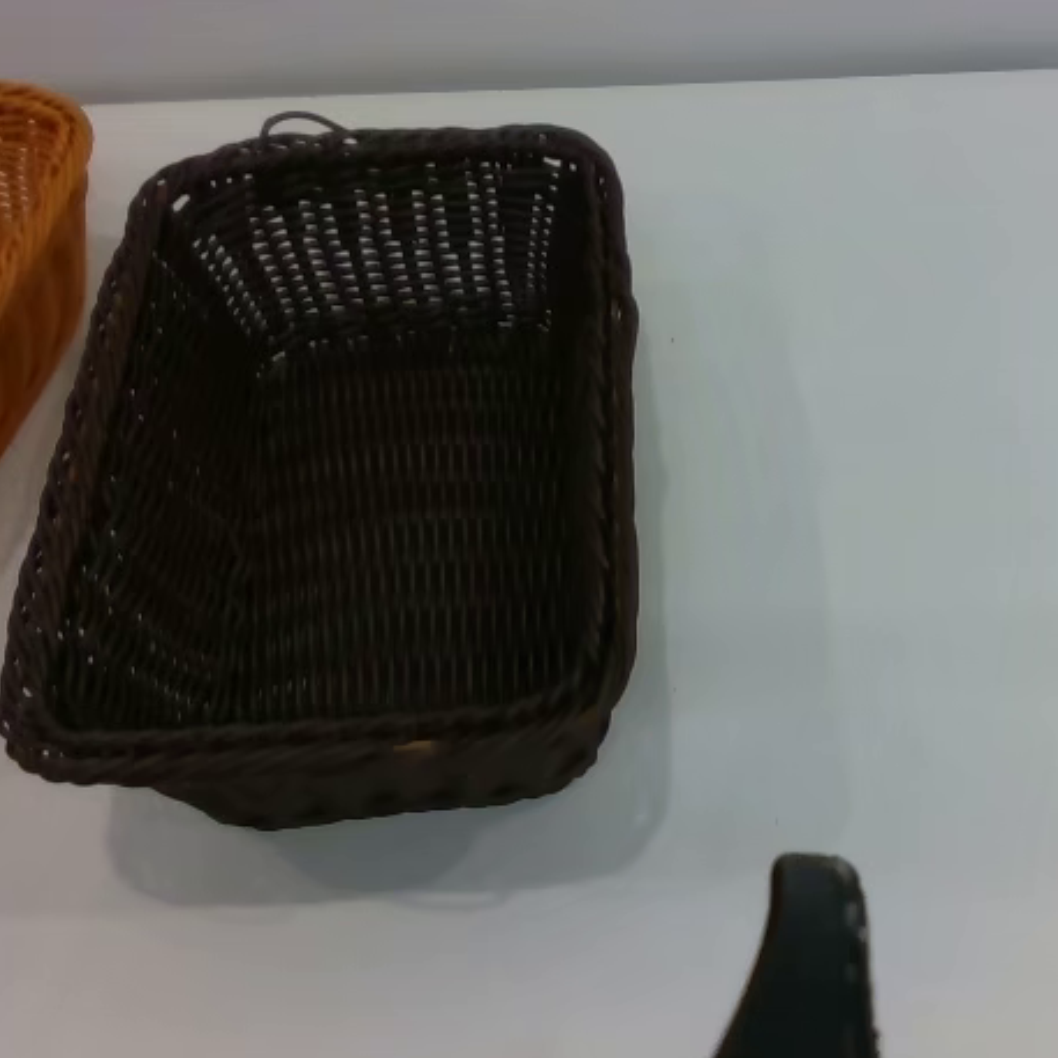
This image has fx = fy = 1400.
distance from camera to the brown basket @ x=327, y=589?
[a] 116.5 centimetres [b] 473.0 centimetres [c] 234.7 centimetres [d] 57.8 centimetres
d
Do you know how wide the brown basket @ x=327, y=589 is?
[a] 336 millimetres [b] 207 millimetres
b
